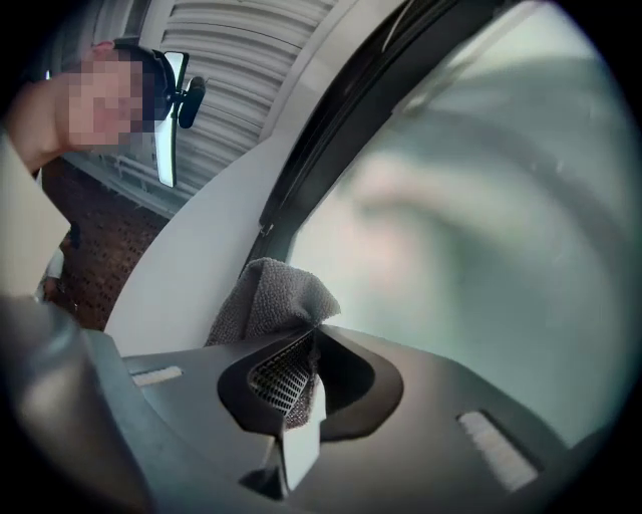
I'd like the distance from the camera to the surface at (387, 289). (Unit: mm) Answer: 102 millimeters.
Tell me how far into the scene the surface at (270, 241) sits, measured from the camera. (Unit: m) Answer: 0.406 meters.
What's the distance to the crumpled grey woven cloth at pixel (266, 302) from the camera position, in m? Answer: 0.098 meters.
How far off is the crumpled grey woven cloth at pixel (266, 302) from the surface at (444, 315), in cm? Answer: 10.8 centimeters.
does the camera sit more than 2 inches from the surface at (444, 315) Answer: Yes.
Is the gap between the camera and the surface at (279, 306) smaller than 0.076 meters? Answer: No.
